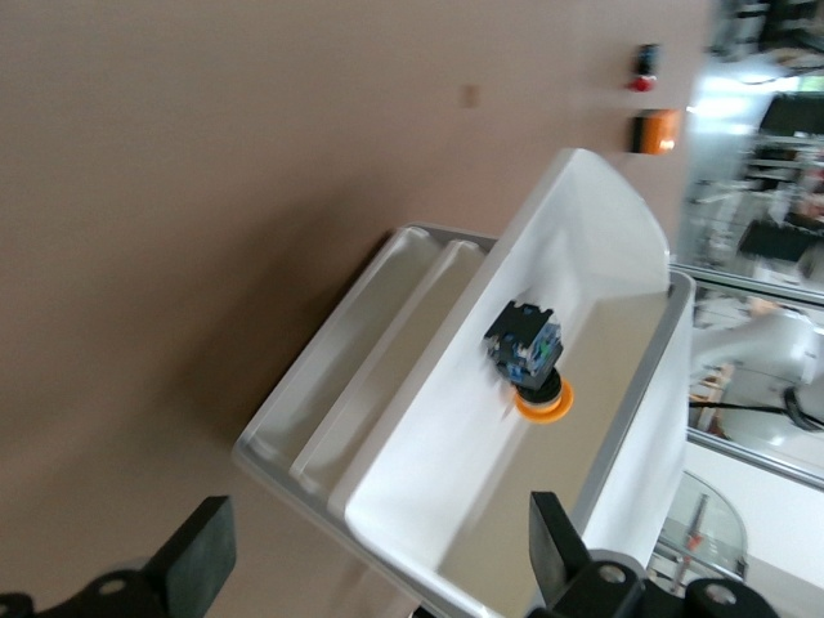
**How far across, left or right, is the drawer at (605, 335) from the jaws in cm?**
right 15.4

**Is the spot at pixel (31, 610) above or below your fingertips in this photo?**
below

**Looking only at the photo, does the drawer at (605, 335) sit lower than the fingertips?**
no

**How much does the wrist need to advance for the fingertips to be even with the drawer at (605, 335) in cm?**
21.8

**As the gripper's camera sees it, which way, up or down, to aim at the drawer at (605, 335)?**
up

